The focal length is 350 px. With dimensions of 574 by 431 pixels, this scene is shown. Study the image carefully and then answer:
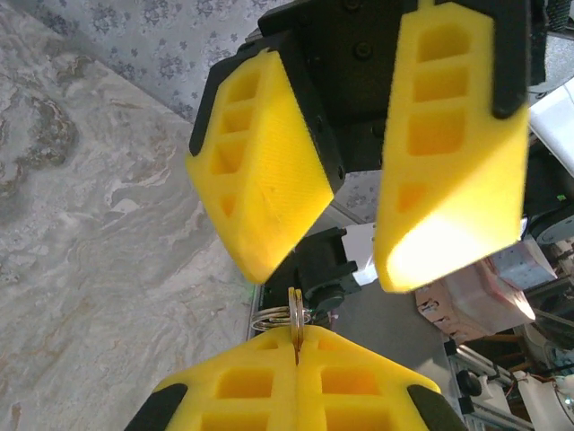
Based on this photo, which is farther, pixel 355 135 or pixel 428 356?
pixel 428 356

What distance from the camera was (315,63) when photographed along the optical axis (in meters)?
0.123

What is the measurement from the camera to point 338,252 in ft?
1.377

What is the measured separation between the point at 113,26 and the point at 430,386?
2.225 ft

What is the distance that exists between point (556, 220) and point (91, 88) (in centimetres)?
60.2

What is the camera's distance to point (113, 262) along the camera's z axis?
15.27 inches

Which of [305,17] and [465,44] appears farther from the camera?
[305,17]

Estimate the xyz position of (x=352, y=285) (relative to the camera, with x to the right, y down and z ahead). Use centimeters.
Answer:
(7.2, 8.3, 41.8)

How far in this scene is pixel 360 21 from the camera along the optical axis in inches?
4.31

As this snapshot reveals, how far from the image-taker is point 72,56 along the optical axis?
50.9 cm

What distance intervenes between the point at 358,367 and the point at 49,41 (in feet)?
2.038

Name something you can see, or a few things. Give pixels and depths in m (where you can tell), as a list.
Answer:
- small wire ring [270, 319]
- key [294, 324]: 0.082 m

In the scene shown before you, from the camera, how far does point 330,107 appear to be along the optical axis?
13.4 centimetres

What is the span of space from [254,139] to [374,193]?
0.716 meters

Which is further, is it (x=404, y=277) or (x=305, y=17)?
(x=305, y=17)

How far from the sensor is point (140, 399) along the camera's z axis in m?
0.334

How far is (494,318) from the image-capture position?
0.733 m

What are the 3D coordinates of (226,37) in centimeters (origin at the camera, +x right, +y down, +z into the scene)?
(-10.5, -29.0, 56.8)
